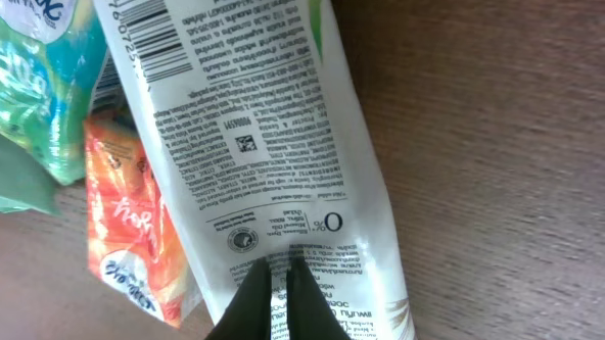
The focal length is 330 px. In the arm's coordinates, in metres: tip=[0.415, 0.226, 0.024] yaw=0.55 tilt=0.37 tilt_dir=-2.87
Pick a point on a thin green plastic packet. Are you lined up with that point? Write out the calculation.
Thin green plastic packet: pixel (2, 182)
Where the gripper would land: (274, 277)
Gap right in the picture ≈ -0.129 m
Gap up in the picture ≈ 0.006 m
Picture right, in the arm's axes = (cos(yaw), sin(yaw)) = (cos(0.55), sin(0.55)) = (0.853, 0.523)
Picture up, in the arm's axes = (-sin(yaw), cos(yaw)) = (-0.523, 0.853)
Move = gap right × picture right + gap up × picture up = -0.129 × (0.853, 0.523) + 0.006 × (-0.523, 0.853) = (-0.113, -0.062) m
Goal = tip + move = (0.415, 0.226) + (-0.113, -0.062) = (0.302, 0.164) m
Length of the move = √((-0.113)² + (-0.062)²) = 0.129 m
Lined up (within 0.02 m)? 0.129 ≥ 0.02, so no
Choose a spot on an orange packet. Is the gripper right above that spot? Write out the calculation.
Orange packet: pixel (138, 260)
Where the gripper would land: (274, 277)
Gap right in the picture ≈ -0.052 m
Gap up in the picture ≈ -0.009 m, ignoring height (the point only appears above the landing spot because of the viewpoint)
Picture right, in the arm's axes = (cos(yaw), sin(yaw)) = (cos(0.55), sin(0.55)) = (0.853, 0.523)
Picture up, in the arm's axes = (-sin(yaw), cos(yaw)) = (-0.523, 0.853)
Move = gap right × picture right + gap up × picture up = -0.052 × (0.853, 0.523) + (-0.009) × (-0.523, 0.853) = (-0.040, -0.035) m
Goal = tip + move = (0.415, 0.226) + (-0.040, -0.035) = (0.375, 0.191) m
Length of the move = √((-0.040)² + (-0.035)²) = 0.053 m
Lined up (within 0.02 m)? 0.053 ≥ 0.02, so no
